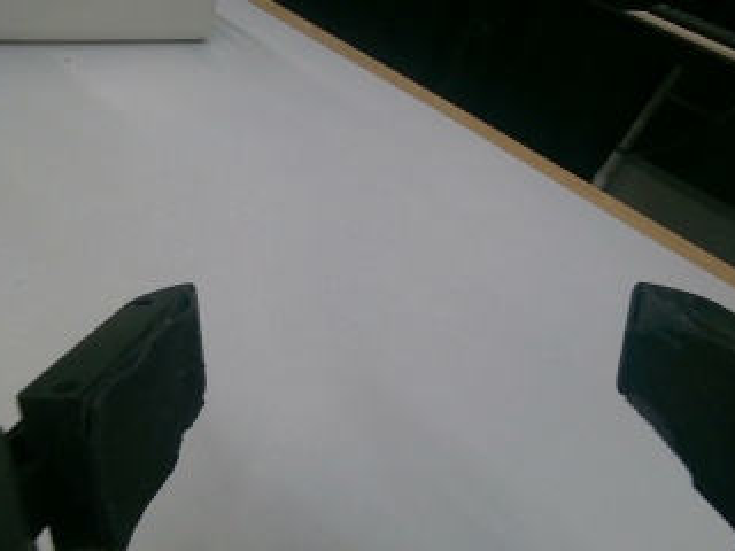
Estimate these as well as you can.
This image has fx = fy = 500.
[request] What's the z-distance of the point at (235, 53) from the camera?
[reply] ~424 mm
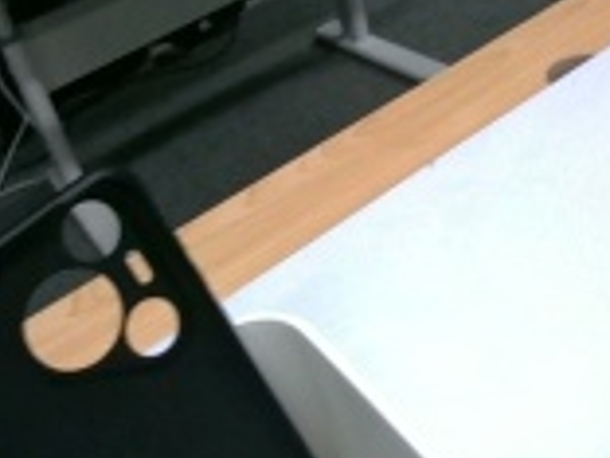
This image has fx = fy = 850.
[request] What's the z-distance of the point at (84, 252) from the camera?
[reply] ~238 mm
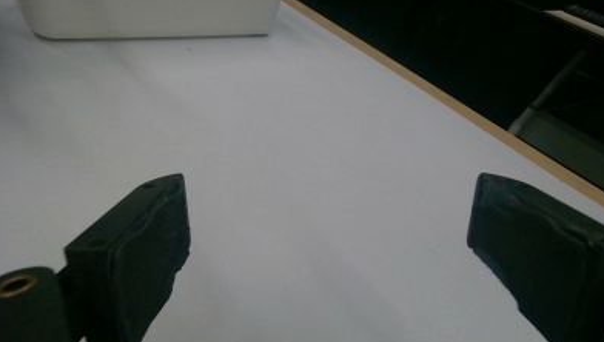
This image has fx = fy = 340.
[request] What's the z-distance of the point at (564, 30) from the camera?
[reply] ~878 mm
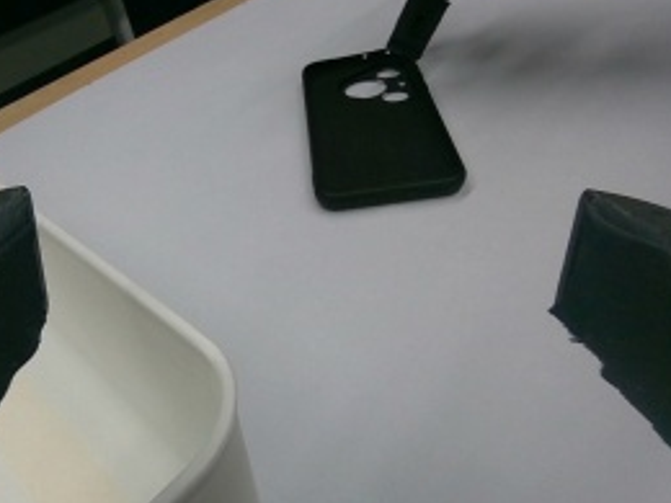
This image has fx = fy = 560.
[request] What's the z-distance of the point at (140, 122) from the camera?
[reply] ~396 mm
